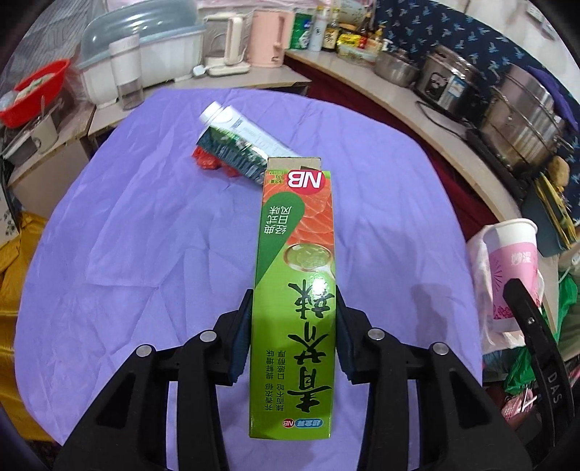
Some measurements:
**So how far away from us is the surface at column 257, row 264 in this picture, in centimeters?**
10.6cm

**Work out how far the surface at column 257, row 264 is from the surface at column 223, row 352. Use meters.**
0.046m

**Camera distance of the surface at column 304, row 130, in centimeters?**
35.3cm

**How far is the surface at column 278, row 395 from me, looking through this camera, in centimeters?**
8.1cm

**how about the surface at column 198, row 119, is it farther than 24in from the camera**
no

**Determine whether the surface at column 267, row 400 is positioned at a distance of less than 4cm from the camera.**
no

